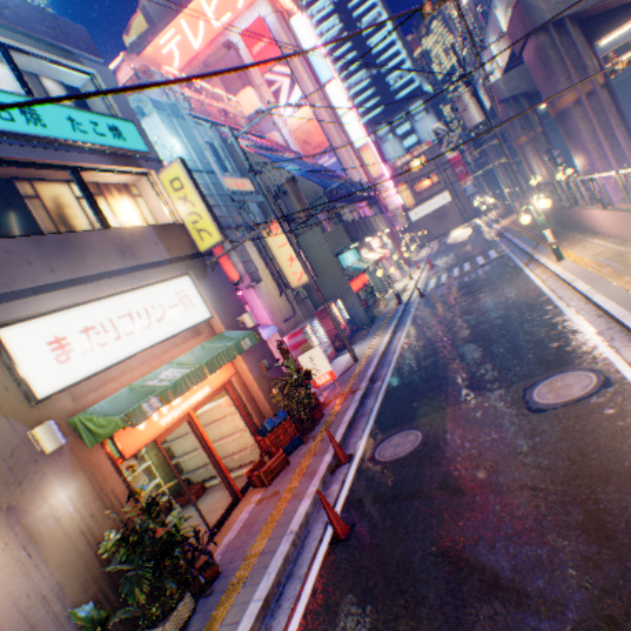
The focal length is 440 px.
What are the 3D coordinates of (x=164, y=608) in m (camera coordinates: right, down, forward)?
(-2.36, 4.58, 6.68)

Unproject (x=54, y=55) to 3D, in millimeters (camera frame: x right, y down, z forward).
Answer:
(-6372, -6315, 10694)

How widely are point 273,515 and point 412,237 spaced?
52975 millimetres

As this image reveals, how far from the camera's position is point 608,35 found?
18556 mm

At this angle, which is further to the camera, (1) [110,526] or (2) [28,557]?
(1) [110,526]

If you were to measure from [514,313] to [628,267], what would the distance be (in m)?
2.99

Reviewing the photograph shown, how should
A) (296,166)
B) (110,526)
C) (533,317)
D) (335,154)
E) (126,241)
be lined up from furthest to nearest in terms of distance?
1. (335,154)
2. (296,166)
3. (533,317)
4. (126,241)
5. (110,526)

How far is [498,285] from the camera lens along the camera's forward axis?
1788 cm

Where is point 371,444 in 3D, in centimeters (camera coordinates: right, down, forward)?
(123, 287, 977)

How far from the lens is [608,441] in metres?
6.03

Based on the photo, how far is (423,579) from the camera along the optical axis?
5.32m

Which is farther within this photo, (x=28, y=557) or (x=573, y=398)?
(x=573, y=398)

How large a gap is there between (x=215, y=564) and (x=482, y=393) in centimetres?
615

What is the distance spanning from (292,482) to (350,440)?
187 cm

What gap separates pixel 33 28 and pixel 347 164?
35.1 meters

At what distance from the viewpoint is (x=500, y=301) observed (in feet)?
50.9

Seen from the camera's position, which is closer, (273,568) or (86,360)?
(273,568)

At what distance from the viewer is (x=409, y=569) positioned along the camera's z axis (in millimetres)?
5586

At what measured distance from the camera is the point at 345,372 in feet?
53.7

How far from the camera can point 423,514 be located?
21.4 feet

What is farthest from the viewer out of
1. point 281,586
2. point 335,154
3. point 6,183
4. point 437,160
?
point 437,160

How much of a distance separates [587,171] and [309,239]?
515 inches

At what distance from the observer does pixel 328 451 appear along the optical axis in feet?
33.0
